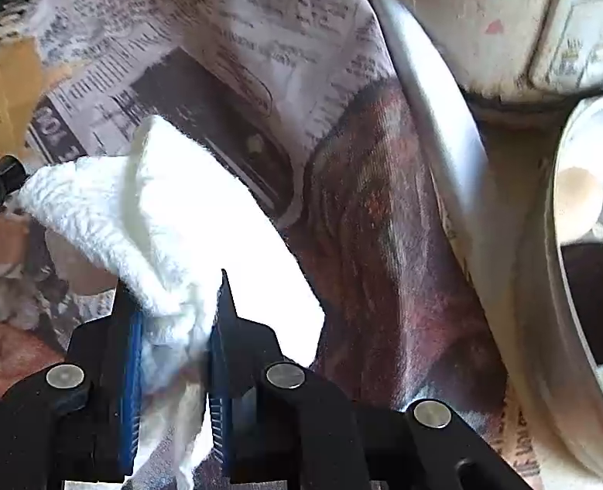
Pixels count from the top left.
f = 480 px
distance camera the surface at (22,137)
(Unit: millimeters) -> 304
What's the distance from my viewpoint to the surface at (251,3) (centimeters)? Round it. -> 27
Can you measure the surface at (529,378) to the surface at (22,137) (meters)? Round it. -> 0.37
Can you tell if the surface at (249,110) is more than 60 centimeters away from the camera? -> no
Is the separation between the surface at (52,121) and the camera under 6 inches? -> no
